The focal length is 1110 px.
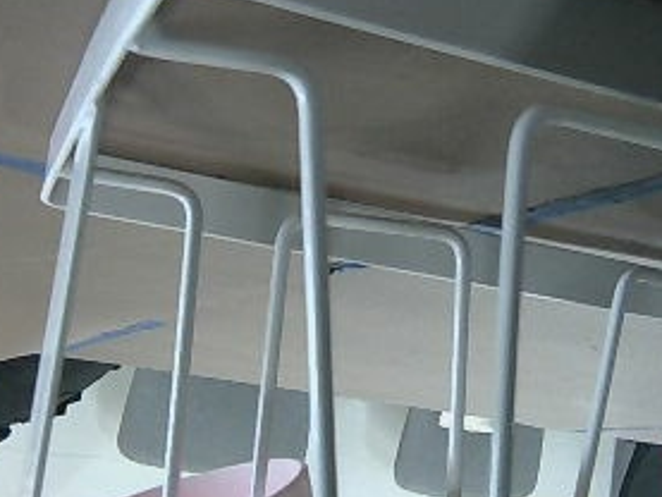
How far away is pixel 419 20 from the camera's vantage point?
0.14 m

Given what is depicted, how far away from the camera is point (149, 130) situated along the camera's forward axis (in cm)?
23.5

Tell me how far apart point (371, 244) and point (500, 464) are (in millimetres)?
113

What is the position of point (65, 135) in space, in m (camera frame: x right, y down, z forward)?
(-0.048, -0.021, 0.206)

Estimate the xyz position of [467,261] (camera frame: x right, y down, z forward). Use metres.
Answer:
(0.032, 0.003, 0.261)

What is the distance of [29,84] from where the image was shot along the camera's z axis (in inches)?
8.48

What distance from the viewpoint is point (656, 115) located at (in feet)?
0.61

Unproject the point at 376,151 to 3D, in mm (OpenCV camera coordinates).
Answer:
(10, -20, 232)

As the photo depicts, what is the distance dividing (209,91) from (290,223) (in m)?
0.05

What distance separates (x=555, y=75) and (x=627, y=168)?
0.09 metres

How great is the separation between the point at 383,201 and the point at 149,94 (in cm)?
7.4

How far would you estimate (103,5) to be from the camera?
0.18m

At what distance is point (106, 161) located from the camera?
0.26 metres

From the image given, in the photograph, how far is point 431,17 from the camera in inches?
5.47

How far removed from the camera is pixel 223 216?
0.859 ft

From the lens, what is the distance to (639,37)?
15.1 cm
